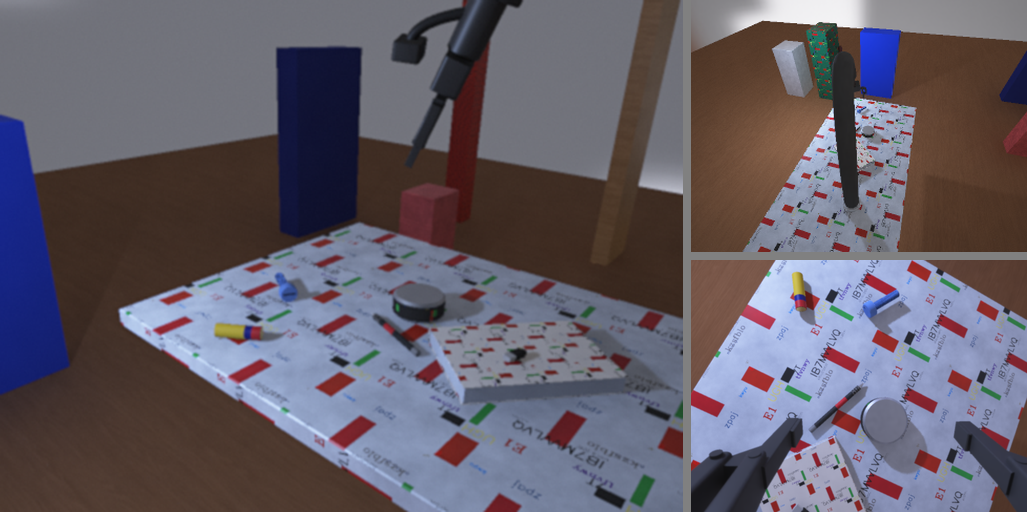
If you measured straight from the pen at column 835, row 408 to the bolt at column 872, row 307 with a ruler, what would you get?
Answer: approx. 0.21 metres
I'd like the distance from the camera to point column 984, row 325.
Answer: approx. 0.46 metres
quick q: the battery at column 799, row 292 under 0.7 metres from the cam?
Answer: yep
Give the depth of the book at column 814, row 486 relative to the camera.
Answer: approx. 0.35 metres
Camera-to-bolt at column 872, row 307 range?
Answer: approx. 0.39 metres
